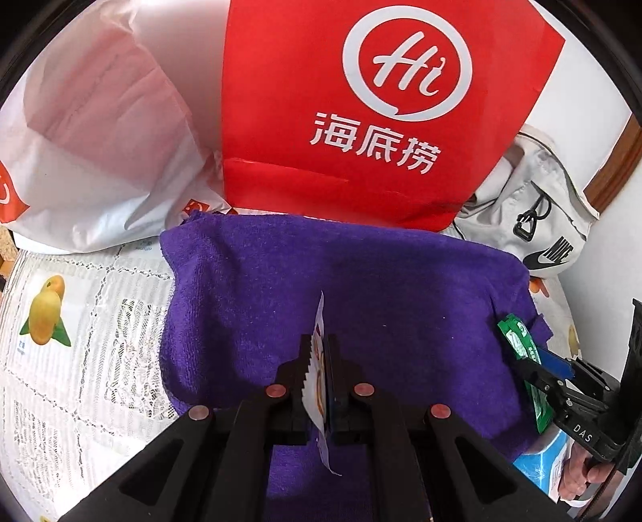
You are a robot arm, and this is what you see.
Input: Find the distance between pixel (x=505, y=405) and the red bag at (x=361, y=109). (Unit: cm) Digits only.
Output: 27.8
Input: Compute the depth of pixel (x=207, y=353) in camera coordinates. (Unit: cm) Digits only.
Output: 11.5
